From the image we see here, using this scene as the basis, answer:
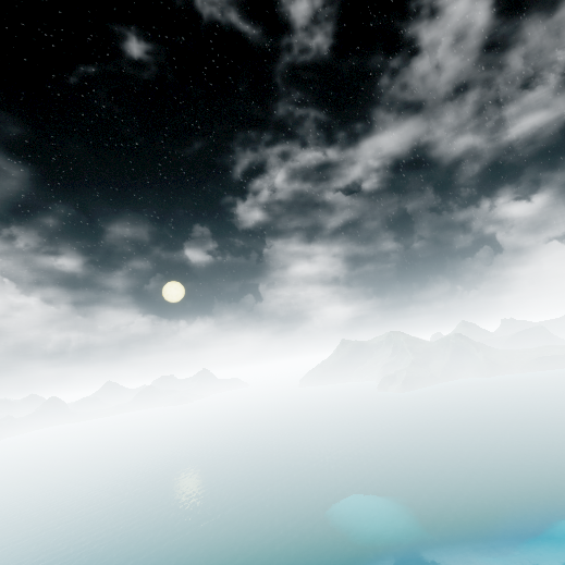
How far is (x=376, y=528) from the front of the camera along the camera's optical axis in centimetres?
7661

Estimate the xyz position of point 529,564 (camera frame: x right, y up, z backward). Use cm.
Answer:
(4305, -4875, -5820)

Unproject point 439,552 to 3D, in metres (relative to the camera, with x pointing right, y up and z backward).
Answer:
(31.68, -53.85, -68.03)

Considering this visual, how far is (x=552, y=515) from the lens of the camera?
72456mm

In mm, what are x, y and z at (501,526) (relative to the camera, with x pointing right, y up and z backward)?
(48118, -53152, -73666)

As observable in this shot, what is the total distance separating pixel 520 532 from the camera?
6892 centimetres

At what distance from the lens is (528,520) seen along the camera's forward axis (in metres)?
72.9

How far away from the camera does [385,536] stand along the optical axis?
2927 inches

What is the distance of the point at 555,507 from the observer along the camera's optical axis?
75.6 meters

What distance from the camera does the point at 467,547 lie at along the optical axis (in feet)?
222

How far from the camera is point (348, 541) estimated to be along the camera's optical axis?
7697 cm

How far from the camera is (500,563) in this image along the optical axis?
59726mm
